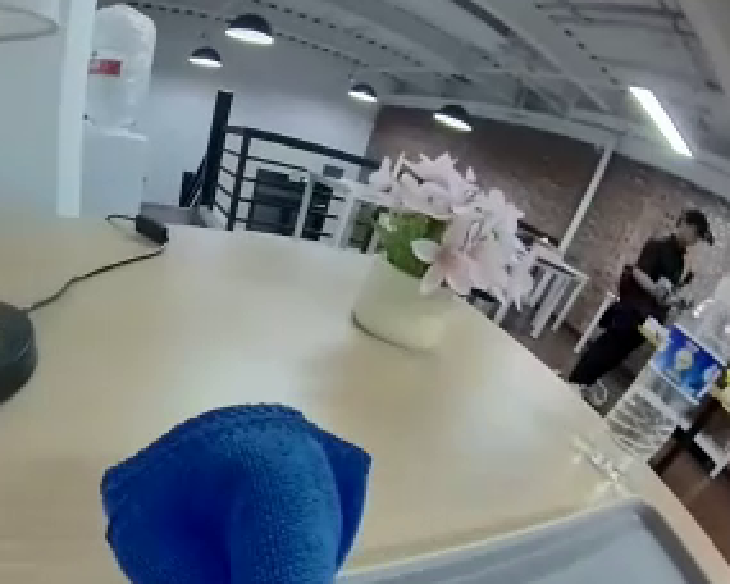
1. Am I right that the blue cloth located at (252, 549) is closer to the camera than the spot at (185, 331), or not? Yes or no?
yes
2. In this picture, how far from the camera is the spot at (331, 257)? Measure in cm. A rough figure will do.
73
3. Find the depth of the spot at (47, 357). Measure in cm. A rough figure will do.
22
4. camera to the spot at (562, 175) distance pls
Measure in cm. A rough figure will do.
563
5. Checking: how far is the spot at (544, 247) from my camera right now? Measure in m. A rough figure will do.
4.18
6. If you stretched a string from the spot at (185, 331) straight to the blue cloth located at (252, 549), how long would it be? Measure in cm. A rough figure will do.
28
